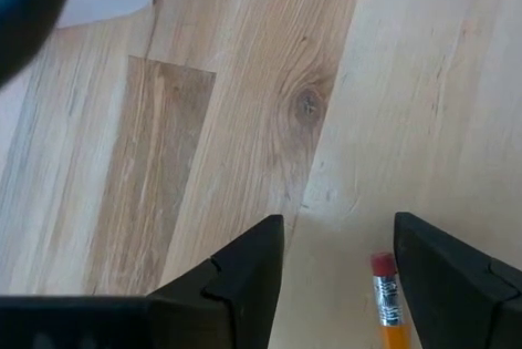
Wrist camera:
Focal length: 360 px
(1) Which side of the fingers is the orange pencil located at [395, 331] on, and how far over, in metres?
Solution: 0.016 to the right
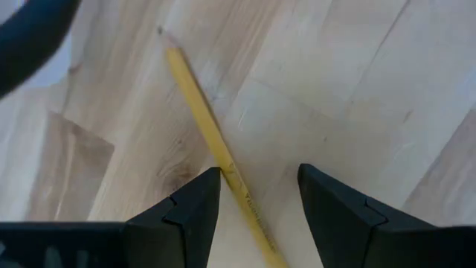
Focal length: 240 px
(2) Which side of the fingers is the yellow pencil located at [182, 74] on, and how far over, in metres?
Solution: 0.032 to the left
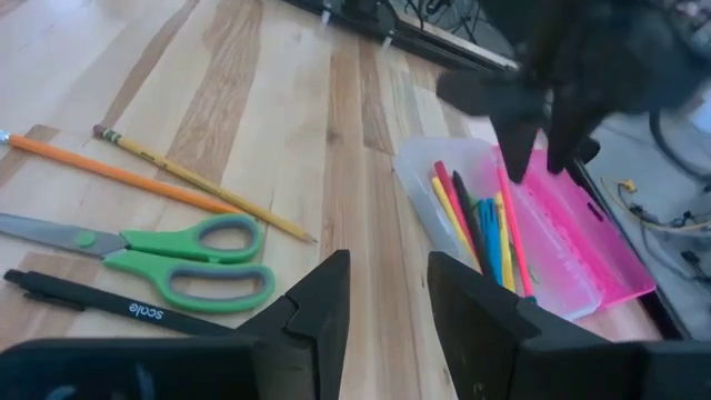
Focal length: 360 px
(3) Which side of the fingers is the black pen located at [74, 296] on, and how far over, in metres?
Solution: 0.167 to the left
